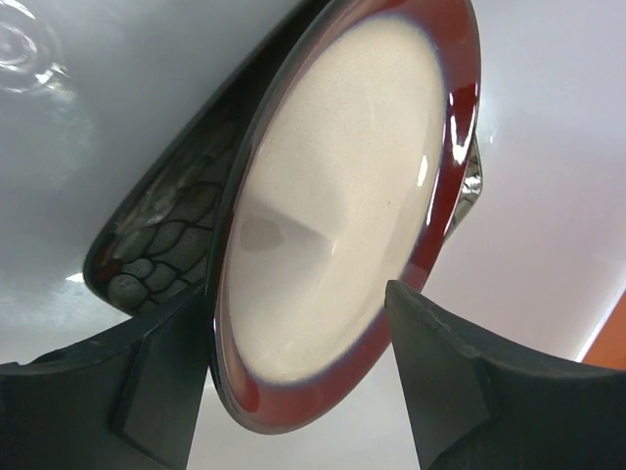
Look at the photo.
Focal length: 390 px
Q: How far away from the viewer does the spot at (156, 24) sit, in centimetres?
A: Somewhere near 12.7 centimetres.
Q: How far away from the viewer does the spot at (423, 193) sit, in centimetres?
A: Somewhere near 23.3 centimetres.
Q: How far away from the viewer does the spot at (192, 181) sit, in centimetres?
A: Somewhere near 13.3 centimetres.
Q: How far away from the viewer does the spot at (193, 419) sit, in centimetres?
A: Somewhere near 11.8 centimetres.
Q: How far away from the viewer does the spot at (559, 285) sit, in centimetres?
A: Somewhere near 27.6 centimetres.
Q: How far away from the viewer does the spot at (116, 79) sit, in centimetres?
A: Somewhere near 12.7 centimetres.
